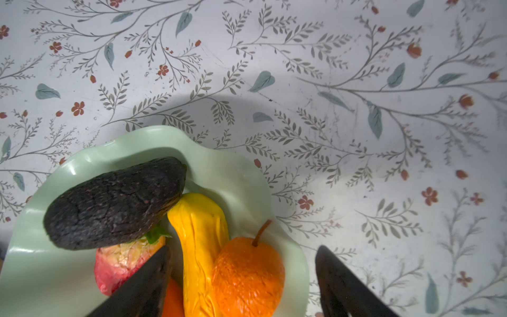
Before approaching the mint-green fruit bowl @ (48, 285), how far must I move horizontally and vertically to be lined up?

The offset is 156 millimeters to the left and 65 millimeters down.

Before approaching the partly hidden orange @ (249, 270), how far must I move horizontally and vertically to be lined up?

The offset is 4 millimeters to the right and 24 millimeters down.

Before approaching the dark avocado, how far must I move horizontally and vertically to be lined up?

The offset is 85 millimeters to the left and 7 millimeters up.

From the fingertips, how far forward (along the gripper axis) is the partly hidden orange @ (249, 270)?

About 8 millimeters along the axis.

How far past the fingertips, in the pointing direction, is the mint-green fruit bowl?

23 millimeters.

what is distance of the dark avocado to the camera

It's 112 millimeters away.

